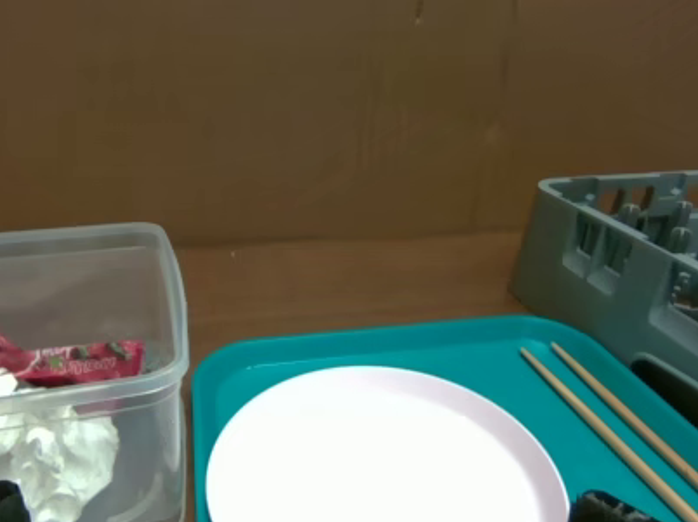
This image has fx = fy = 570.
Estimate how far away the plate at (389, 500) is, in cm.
28.9
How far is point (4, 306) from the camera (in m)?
0.376
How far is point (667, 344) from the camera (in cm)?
37.0
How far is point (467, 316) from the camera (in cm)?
49.0
